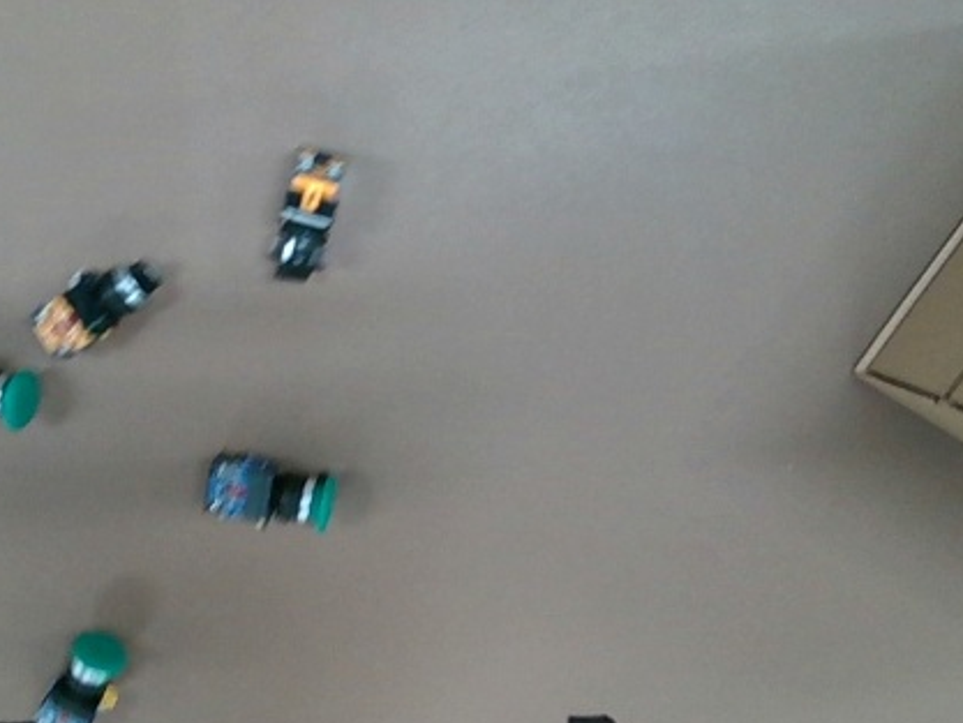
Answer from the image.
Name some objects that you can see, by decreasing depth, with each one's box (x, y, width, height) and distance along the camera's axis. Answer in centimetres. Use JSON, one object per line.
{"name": "blue and green toy", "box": [206, 450, 131, 84], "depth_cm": 55.3}
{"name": "orange and black toy", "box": [32, 261, 130, 97], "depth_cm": 53.1}
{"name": "orange and black toy", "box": [270, 146, 76, 136], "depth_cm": 50.3}

